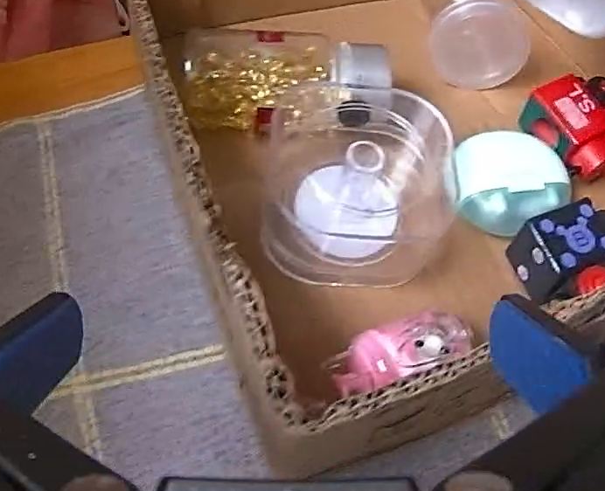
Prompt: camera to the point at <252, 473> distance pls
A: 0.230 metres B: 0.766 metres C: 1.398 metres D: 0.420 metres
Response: A

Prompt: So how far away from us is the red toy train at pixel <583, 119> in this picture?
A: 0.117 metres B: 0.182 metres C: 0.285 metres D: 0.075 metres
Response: C

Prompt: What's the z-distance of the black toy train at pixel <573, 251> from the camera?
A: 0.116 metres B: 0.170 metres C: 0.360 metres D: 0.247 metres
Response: D

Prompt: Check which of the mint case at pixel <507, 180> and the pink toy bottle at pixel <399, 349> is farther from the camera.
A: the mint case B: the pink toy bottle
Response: A

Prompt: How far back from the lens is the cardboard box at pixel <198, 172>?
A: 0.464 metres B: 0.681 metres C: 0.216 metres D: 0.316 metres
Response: C

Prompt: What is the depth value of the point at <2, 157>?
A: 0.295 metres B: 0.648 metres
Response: A

